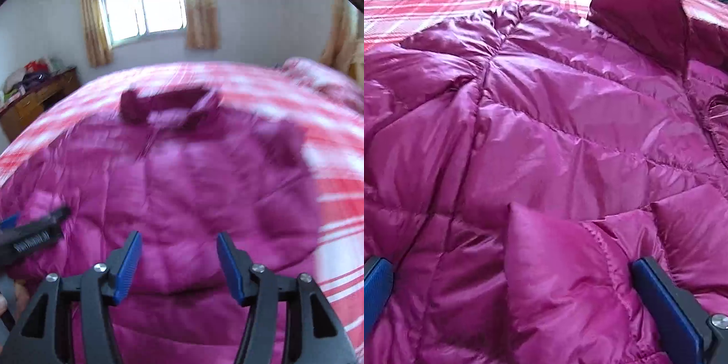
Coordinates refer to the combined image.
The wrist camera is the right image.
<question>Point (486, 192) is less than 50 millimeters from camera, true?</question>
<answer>No</answer>
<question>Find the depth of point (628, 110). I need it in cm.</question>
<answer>About 16.6 centimeters from the camera.</answer>
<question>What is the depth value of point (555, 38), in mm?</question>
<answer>It's roughly 192 millimeters from the lens.</answer>
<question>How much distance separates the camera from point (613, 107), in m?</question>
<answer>Somewhere near 0.162 meters.</answer>
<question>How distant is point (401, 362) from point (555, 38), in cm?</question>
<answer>~21.1 centimeters</answer>
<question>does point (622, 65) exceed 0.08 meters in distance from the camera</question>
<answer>Yes</answer>
